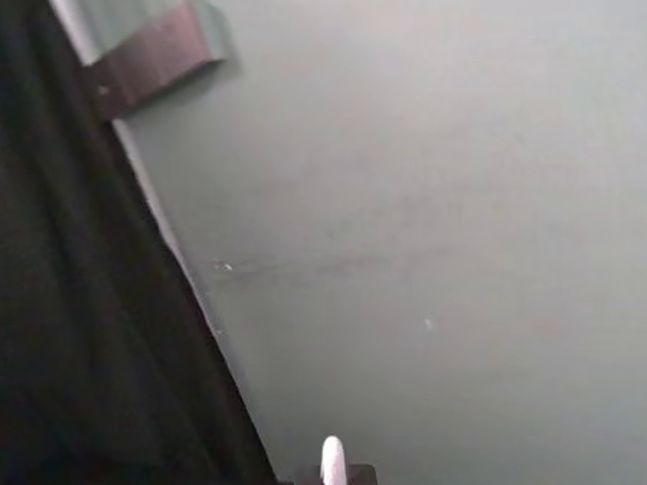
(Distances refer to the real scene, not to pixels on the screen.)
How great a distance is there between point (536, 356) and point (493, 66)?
355 millimetres

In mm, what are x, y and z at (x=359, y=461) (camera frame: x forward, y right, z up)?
(941, 60, -369)

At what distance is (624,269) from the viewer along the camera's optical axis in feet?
2.059

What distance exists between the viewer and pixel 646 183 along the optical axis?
58.6 cm

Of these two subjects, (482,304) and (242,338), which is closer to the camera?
(482,304)

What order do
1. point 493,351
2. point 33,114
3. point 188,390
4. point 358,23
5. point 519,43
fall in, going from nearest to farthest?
1. point 519,43
2. point 358,23
3. point 493,351
4. point 33,114
5. point 188,390

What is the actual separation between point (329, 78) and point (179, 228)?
15.07 inches

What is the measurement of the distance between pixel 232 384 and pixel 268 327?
140 millimetres

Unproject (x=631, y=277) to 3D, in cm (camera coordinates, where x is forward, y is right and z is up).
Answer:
(62.6, 33.4, -3.8)

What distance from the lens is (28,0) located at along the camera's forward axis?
807mm

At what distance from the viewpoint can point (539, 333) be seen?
0.703 meters

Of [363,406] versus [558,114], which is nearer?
[558,114]

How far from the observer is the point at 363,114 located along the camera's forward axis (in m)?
0.709

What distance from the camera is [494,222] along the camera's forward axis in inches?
26.75

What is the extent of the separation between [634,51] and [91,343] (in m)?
0.816

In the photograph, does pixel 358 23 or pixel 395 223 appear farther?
pixel 395 223

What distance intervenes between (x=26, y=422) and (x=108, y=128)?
0.471 metres

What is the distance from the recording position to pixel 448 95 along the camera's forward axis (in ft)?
2.135

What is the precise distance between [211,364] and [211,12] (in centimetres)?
55.4

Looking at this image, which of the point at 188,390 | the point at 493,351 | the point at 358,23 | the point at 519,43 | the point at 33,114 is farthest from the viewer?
the point at 188,390

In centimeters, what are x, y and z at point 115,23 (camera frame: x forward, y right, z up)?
(84.3, -30.9, 32.6)

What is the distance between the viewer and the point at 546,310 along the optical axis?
0.688m

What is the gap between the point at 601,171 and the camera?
603 millimetres
